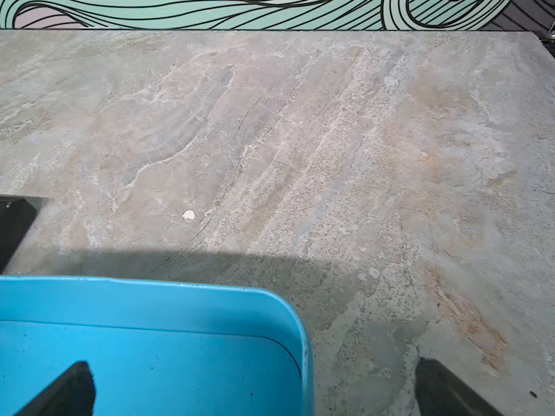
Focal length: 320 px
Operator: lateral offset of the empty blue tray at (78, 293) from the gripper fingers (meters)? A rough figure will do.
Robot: It comes to 0.07 meters left.
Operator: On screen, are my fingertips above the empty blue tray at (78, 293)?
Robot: No.
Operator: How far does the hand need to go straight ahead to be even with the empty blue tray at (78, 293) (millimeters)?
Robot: 45 millimeters ahead.
